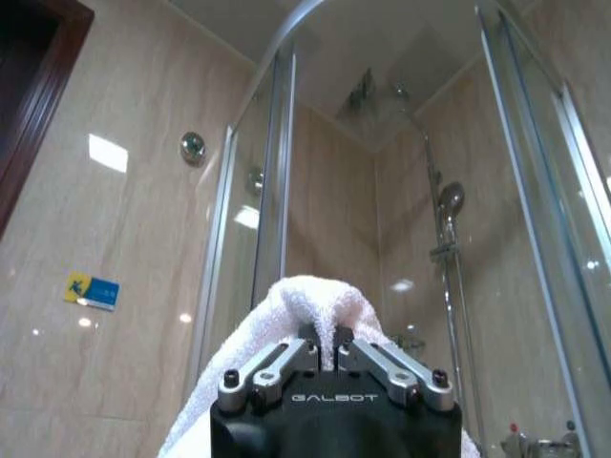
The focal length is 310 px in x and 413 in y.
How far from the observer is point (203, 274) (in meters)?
1.014

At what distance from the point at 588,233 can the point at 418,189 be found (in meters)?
0.638

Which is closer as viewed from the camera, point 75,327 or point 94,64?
point 75,327

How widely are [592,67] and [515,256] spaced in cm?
45.9

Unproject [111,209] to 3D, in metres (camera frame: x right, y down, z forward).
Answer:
(-0.582, -0.048, 0.931)

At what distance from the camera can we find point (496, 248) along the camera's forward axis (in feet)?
3.410

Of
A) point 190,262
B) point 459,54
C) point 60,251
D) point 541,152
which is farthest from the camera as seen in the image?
point 459,54

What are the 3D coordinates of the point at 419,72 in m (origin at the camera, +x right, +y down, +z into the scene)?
(0.483, -0.505, 1.314)

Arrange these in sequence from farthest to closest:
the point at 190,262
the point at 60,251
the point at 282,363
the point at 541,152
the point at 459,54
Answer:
1. the point at 459,54
2. the point at 190,262
3. the point at 60,251
4. the point at 541,152
5. the point at 282,363

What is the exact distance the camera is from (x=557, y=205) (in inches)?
23.95

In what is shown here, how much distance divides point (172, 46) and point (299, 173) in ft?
2.048

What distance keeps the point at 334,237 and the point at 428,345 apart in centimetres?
50.4

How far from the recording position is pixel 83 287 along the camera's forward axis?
83.8 centimetres

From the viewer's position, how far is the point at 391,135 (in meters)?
1.564

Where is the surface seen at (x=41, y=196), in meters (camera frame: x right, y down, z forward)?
(-0.719, -0.070, 0.847)

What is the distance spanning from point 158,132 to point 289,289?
40.76 inches

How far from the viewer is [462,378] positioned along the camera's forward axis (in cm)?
103.8

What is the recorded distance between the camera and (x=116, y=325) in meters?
0.856

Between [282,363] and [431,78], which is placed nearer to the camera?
[282,363]

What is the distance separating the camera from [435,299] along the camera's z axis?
1195 mm

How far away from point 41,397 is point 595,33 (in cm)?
165.9

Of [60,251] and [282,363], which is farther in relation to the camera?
[60,251]

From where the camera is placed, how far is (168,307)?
940 millimetres
